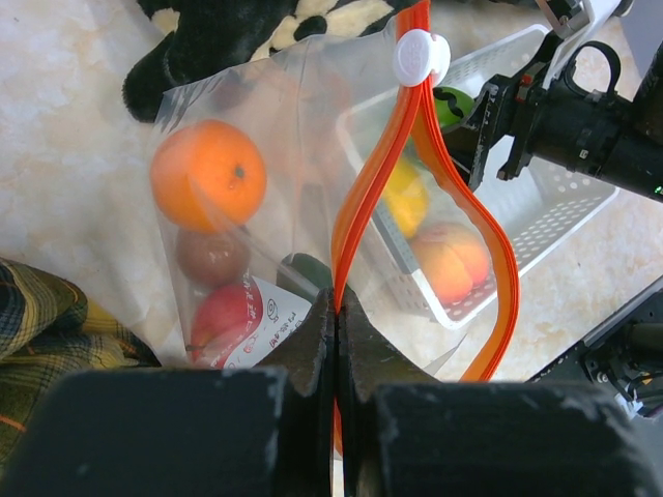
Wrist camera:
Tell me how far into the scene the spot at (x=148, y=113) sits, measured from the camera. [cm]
around 31.9 centimeters
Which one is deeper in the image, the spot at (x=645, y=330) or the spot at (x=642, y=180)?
the spot at (x=645, y=330)
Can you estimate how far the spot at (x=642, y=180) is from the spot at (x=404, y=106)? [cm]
around 25.2 centimeters
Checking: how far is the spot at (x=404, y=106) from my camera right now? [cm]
around 12.2 centimeters
